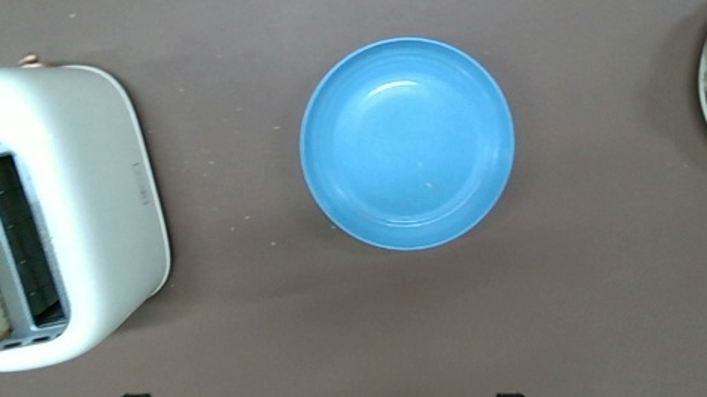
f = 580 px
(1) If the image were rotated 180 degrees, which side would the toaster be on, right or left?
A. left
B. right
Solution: B
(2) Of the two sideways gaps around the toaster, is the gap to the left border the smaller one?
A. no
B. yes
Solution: B
